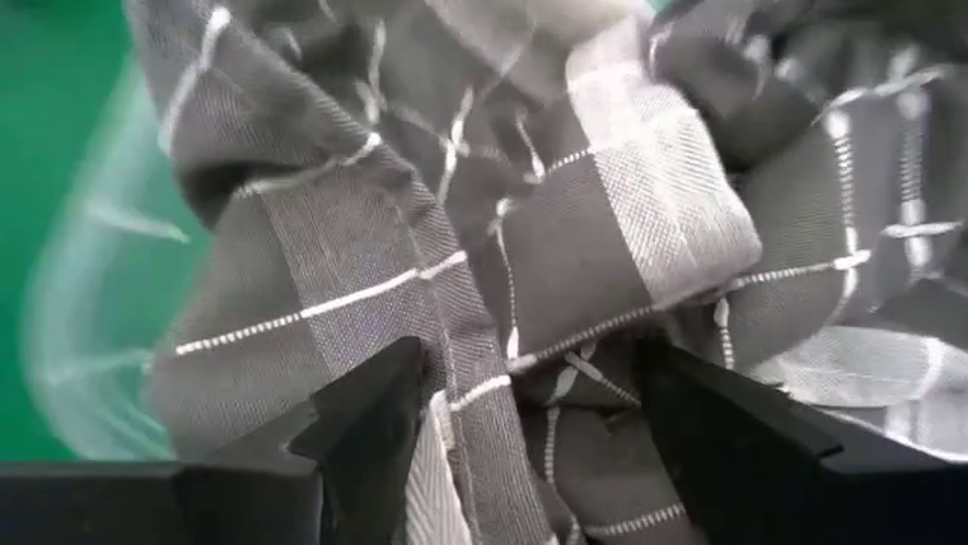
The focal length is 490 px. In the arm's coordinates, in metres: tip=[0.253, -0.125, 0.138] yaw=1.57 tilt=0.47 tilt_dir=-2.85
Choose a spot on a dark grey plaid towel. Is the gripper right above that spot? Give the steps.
Dark grey plaid towel: pixel (572, 224)
Going straight down, the gripper lands at: (536, 357)
Gap right in the image ≈ 0.008 m
Gap up in the image ≈ 0.028 m
Image right, in the arm's axes = (cos(yaw), sin(yaw)) = (cos(1.57), sin(1.57)) = (0.001, 1.000)
Image up, in the arm's axes = (-sin(yaw), cos(yaw)) = (-1.000, 0.001)
Move = gap right × image right + gap up × image up = 0.008 × (0.001, 1.000) + 0.028 × (-1.000, 0.001) = (-0.028, 0.008) m
New position = tip + move = (0.253, -0.125) + (-0.028, 0.008) = (0.225, -0.117) m
Distance to move = √((-0.028)² + 0.008²) = 0.029 m
Lined up (within 0.02 m)? 0.029 ≥ 0.02, so no
